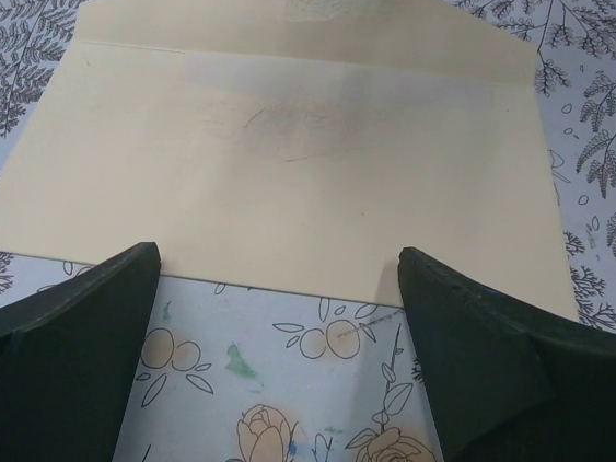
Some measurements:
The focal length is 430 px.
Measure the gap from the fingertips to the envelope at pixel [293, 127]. 6.1 cm
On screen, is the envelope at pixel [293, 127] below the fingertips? no
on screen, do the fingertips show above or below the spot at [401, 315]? above
